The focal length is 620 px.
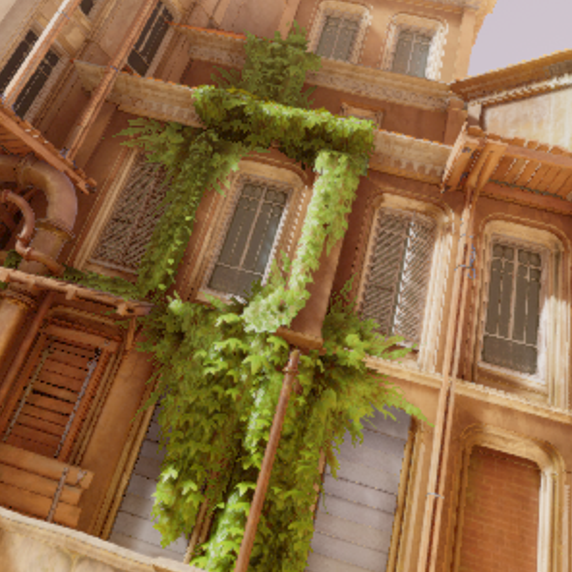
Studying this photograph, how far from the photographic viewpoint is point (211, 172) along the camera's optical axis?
12428 mm

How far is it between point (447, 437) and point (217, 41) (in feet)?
38.6

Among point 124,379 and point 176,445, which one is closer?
point 176,445

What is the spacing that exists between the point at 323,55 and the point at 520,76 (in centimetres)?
555

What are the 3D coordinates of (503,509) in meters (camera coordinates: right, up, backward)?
(3.46, -3.43, -10.74)

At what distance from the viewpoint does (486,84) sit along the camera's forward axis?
50.1 ft

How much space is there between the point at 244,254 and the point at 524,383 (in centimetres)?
556

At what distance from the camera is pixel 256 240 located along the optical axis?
1241 cm

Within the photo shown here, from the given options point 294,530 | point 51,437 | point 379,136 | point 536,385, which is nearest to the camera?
point 294,530

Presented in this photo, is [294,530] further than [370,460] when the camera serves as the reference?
No

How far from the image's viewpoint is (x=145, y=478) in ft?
34.5

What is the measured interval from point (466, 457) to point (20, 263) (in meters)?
8.11

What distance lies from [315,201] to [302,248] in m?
1.02

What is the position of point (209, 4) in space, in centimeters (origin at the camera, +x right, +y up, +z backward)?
(-228, 841, -1722)

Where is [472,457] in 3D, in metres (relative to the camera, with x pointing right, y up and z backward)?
(3.09, -2.72, -11.02)

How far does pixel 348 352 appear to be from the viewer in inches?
431

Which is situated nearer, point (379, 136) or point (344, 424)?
point (344, 424)

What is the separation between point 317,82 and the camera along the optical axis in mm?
16263

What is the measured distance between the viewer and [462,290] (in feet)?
37.4

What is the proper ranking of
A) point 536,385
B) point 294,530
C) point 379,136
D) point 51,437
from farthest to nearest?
point 379,136
point 536,385
point 51,437
point 294,530

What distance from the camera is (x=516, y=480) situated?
10913 mm

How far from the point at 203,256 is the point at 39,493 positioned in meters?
4.72

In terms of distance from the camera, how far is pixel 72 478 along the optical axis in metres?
10.2
